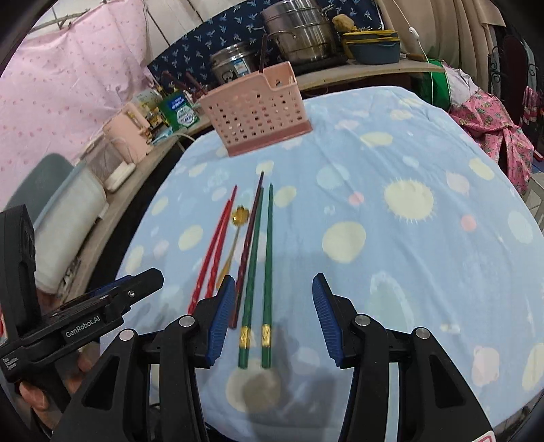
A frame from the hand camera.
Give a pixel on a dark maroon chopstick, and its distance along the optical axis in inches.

(x=248, y=238), 10.0 in

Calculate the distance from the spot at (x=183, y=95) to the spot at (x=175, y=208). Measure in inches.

25.4 in.

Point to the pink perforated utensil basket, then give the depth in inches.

(x=258, y=109), 13.6 in

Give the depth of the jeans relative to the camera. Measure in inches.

I don't see the jeans anywhere in the frame.

